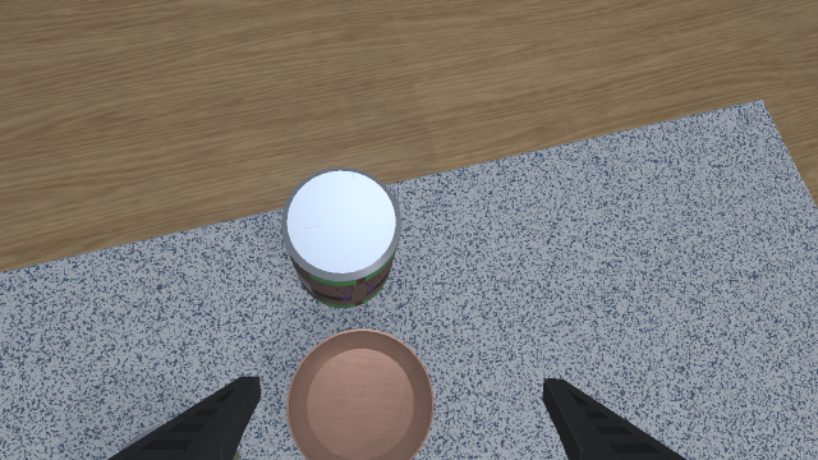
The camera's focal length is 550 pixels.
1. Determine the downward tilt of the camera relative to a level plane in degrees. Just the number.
72
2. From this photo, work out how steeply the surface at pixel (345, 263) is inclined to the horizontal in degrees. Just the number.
0
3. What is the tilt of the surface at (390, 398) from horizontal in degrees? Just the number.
0
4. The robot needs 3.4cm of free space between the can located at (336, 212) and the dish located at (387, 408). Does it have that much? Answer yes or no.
no
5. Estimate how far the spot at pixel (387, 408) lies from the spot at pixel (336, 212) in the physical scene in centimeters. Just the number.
16.1
